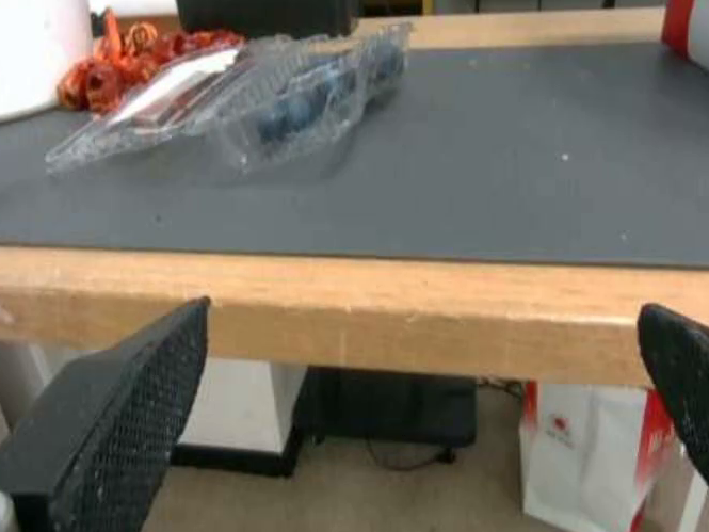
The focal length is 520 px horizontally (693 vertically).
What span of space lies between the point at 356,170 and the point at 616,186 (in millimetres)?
142

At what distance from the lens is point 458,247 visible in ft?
0.743

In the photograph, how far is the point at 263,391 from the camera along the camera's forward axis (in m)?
1.150

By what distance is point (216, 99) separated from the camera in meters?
0.337

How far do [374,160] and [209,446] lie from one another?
1.059m

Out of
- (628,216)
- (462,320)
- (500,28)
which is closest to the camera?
(462,320)

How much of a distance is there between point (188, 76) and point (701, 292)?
33.0cm

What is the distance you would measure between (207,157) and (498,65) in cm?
29.1

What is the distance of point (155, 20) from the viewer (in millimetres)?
871

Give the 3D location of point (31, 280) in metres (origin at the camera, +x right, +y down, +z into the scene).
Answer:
(-0.146, 0.005, 0.241)

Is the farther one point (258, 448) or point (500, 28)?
point (258, 448)

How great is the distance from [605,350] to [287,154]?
217 mm

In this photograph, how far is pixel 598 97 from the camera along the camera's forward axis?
385mm

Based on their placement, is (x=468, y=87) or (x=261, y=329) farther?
(x=468, y=87)

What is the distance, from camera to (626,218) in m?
0.234

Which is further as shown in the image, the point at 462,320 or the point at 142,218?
the point at 142,218

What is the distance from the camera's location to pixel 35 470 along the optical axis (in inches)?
2.90

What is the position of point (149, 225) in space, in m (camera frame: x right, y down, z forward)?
(-0.105, -0.015, 0.272)

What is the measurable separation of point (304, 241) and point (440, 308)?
77 millimetres

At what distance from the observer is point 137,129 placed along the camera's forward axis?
12.94 inches

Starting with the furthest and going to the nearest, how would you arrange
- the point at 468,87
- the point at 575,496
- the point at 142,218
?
the point at 575,496 > the point at 468,87 > the point at 142,218

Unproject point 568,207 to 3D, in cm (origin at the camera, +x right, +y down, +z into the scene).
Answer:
(10.4, -2.1, 24.7)

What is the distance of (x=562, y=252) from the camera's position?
0.706 feet
